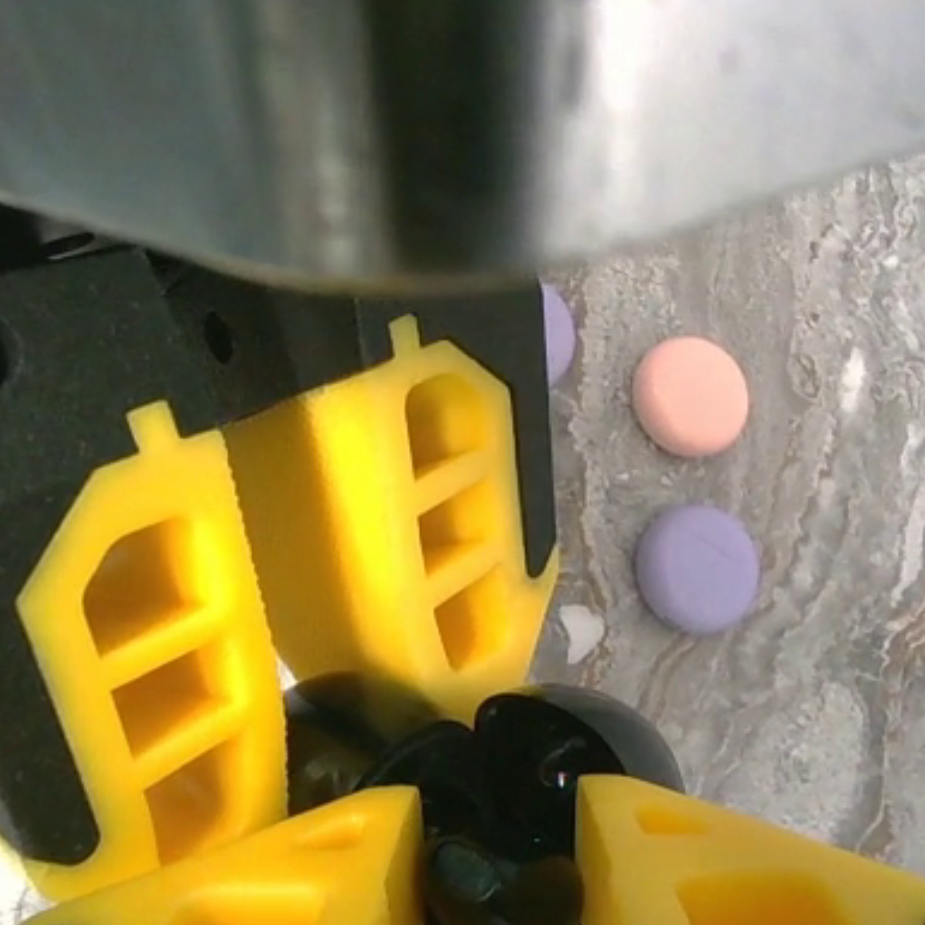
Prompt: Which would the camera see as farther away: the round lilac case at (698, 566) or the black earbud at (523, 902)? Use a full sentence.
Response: Depth comparison of the round lilac case at (698, 566) and the black earbud at (523, 902): the farther is the round lilac case.

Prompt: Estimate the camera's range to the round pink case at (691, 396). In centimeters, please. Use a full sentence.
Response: Seen from the camera, the round pink case at (691, 396) lies at a depth of 37.1 cm.

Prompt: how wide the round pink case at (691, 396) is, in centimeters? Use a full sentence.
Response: The breadth of the round pink case at (691, 396) is about 4.8 cm.

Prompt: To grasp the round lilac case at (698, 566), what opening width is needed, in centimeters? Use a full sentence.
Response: The width of the round lilac case at (698, 566) is 5.0 cm.

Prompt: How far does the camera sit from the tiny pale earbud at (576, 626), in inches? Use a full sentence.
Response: The tiny pale earbud at (576, 626) is at a depth of 13.9 in.

